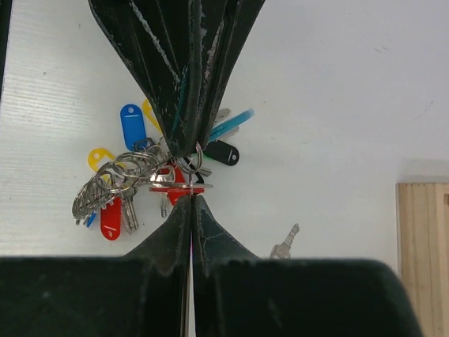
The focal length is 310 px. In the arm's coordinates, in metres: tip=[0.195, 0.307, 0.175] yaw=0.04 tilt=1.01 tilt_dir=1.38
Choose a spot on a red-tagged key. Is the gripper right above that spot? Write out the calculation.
Red-tagged key: at (111, 214)
Where the gripper would land: (137, 196)
Gap right in the image ~ -0.025 m
Gap up in the image ~ -0.017 m
Image right, in the arm's axes = (cos(yaw), sin(yaw)) = (cos(0.04), sin(0.04)) = (0.999, 0.040)
Image up, in the arm's axes = (-sin(yaw), cos(yaw)) = (-0.040, 0.999)
Move = gap right * image right + gap up * image up = -0.025 * (0.999, 0.040) + (-0.017) * (-0.040, 0.999) = (-0.024, -0.018) m
New position = tip + move = (0.195, 0.307) + (-0.024, -0.018) = (0.171, 0.289) m
Distance to move = sqrt((-0.024)**2 + (-0.018)**2) = 0.030 m
Lined up (within 0.02 m)? 0.030 >= 0.02, so no
